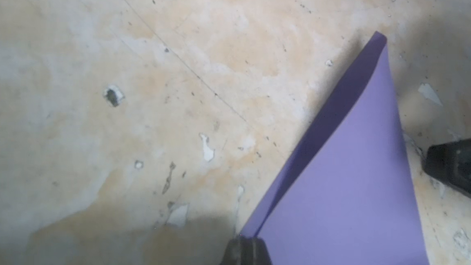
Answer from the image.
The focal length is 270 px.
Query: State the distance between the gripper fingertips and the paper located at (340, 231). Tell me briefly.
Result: 3.4 centimetres, roughly.
